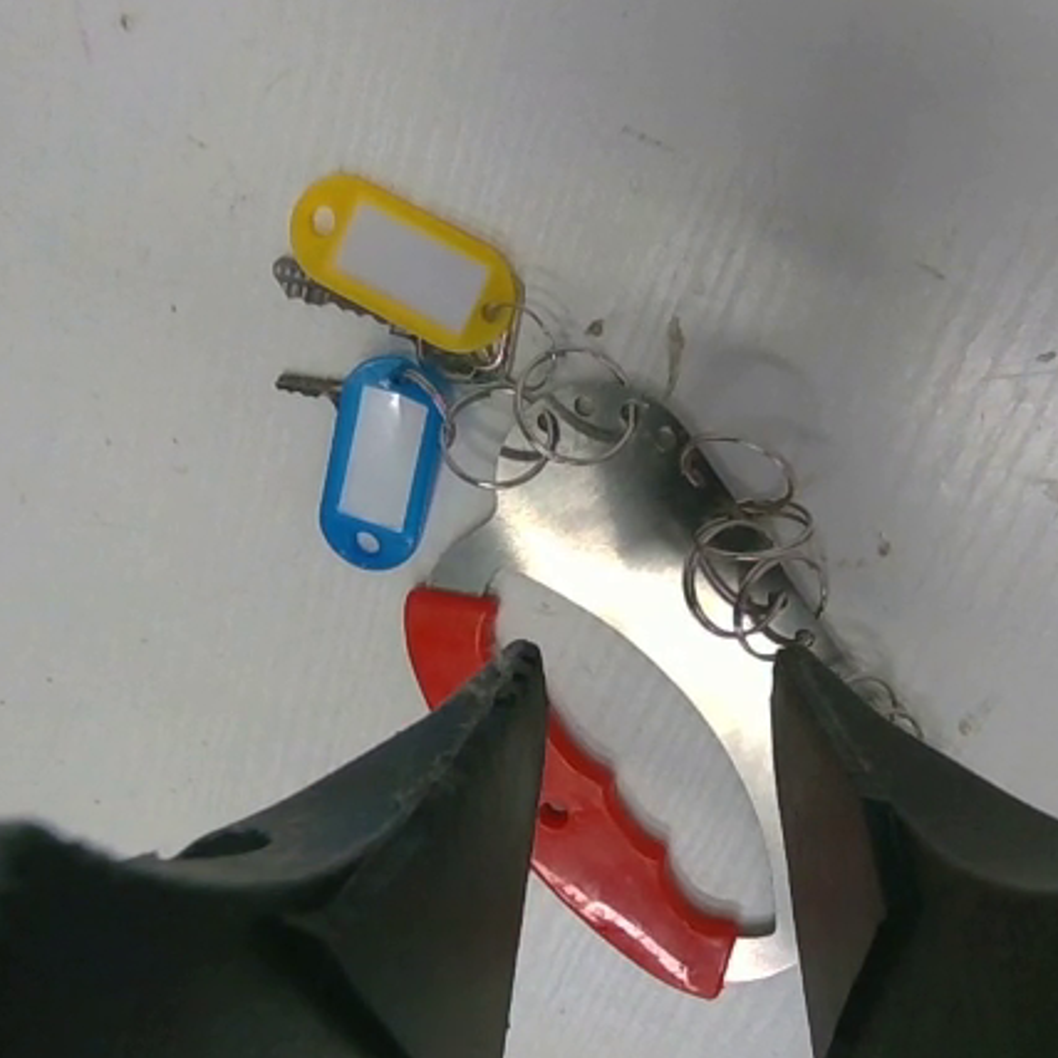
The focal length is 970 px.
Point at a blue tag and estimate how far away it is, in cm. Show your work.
Position in the image: (385, 457)
Edges: (329, 454), (437, 472)
Size in the image = √((437 − 329)² + (472 − 454)²) = 109 px
True size ≈ 2.3 cm
Depth = focal length × true size / size in the image = 970 × 2.3 / 109 = 20.5 cm
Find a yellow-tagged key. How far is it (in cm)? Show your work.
Position in the image: (380, 251)
Edges: (296, 205), (509, 322)
Size in the image = √((509 − 296)² + (322 − 205)²) = 243 px
True size ≈ 4.9 cm
Depth = focal length × true size / size in the image = 970 × 4.9 / 243 = 19.6 cm
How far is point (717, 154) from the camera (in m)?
0.18
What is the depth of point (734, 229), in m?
0.18
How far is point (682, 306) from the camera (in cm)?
18.7
